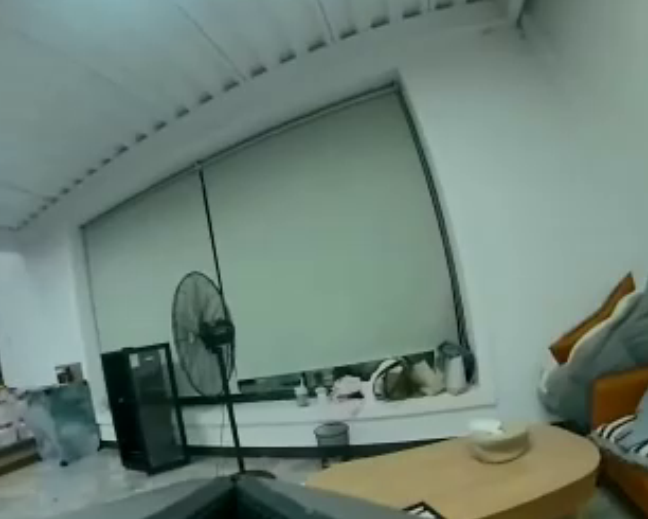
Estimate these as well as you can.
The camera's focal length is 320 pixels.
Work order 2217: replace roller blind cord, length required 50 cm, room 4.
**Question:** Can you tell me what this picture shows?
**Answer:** It shows a tilted view of a white-walled room with a standing fan in front of a wide window with its blinds down, a wooden table with a bowl on it, and part of an orange seat with cushions.

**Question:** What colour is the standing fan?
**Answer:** Black

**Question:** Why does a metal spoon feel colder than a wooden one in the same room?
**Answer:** Metal conducts heat away from your hand faster than wood does.

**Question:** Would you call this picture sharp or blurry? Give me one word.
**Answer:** Blurry

**Question:** Between the spot at pixel (195, 43) and the spot at pixel (159, 327), which is at greater depth?
**Answer:** The spot at pixel (159, 327), it's more distant.

**Question:** In this picture, how far from the camera is the table at (492, 484)?
**Answer:** It's 0.79 m away.

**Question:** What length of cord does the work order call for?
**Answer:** 50 cm

